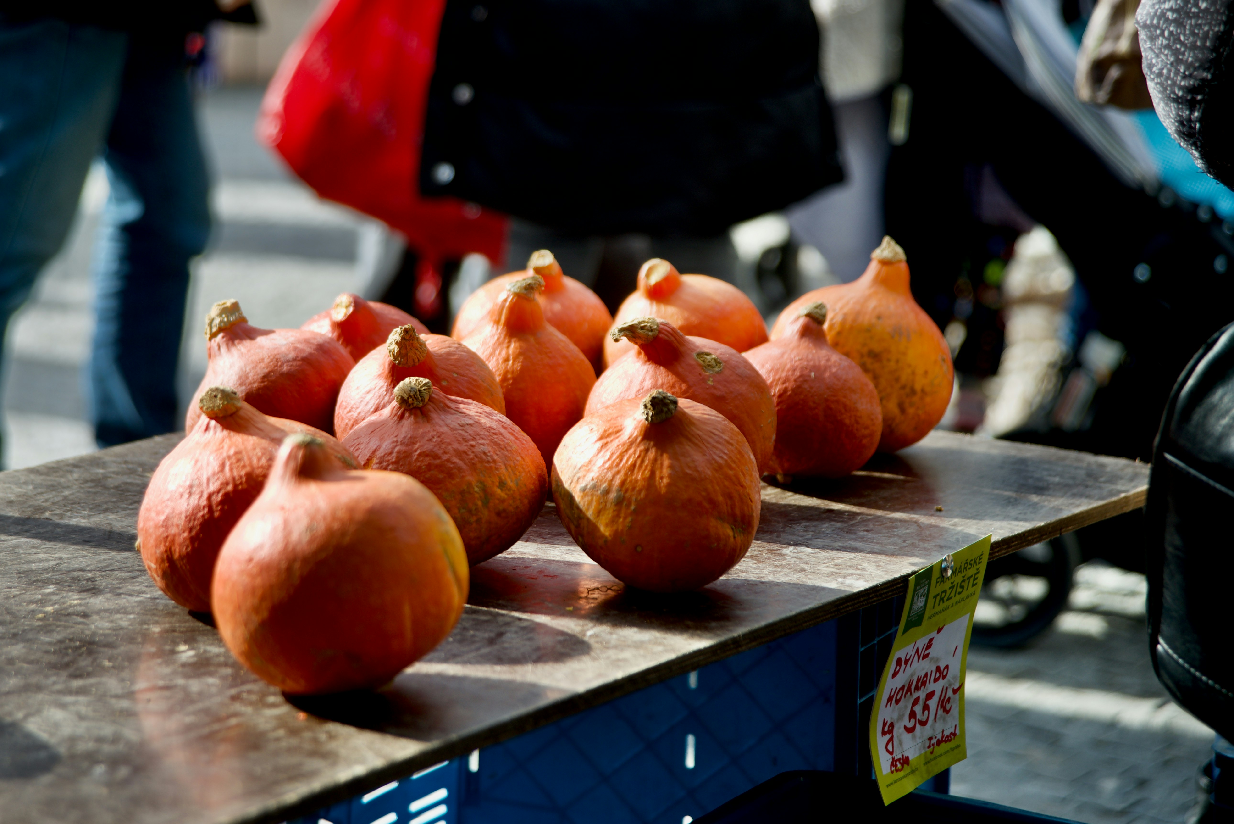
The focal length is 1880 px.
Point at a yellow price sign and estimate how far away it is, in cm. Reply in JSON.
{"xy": [927, 676], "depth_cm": 143.2}
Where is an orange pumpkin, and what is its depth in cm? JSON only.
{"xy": [337, 575], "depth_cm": 107.4}
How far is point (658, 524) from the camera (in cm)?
122.4
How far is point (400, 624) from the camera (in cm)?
108.5
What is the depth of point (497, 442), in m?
1.274
